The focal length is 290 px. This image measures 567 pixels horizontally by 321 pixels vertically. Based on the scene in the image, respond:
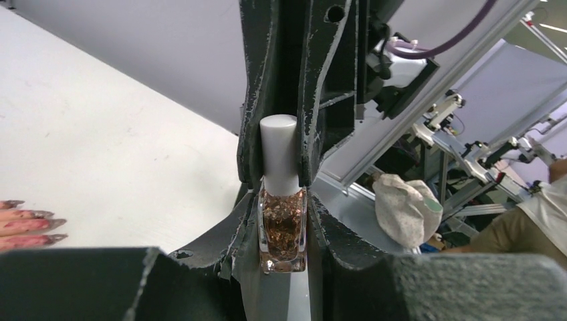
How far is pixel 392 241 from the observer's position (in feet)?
2.82

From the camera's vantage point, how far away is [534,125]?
2.45m

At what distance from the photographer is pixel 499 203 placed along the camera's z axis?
3.09 metres

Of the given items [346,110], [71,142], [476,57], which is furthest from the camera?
[476,57]

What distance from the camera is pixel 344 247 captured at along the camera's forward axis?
0.265ft

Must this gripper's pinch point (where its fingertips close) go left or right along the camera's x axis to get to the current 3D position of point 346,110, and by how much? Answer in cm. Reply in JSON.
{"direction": "right", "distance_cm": 3.6}

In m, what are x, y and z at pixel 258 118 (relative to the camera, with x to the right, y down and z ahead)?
(-0.012, -0.019, 0.119)

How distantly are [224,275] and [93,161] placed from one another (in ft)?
1.81

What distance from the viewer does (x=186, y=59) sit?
74.4 cm

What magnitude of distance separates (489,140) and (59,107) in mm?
3130

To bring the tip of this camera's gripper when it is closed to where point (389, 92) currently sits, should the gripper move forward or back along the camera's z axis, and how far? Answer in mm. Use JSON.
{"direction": "forward", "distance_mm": 348}

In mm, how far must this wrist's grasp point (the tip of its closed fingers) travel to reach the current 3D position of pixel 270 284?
425

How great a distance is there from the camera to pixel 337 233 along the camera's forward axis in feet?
0.30

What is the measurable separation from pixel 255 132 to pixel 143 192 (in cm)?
46.9

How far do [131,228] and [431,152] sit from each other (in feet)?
8.77

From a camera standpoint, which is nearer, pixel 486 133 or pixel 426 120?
pixel 426 120

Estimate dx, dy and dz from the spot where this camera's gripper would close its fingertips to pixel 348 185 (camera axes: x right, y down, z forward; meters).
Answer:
(0.197, 0.052, 0.775)

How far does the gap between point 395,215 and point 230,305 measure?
863mm

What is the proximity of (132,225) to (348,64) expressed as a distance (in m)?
0.44

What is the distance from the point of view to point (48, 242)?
37.3 cm

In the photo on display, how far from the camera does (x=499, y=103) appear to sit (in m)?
2.66

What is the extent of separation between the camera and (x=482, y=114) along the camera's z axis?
2.74 metres

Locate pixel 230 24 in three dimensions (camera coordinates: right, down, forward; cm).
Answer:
(-13.6, -33.2, 69.1)

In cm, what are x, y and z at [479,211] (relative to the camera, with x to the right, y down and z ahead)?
(196.8, 49.2, 293.9)

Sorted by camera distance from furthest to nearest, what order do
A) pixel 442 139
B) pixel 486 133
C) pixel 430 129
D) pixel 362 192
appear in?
pixel 486 133, pixel 442 139, pixel 430 129, pixel 362 192

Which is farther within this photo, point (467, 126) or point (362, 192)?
point (467, 126)

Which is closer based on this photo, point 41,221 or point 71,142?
point 41,221
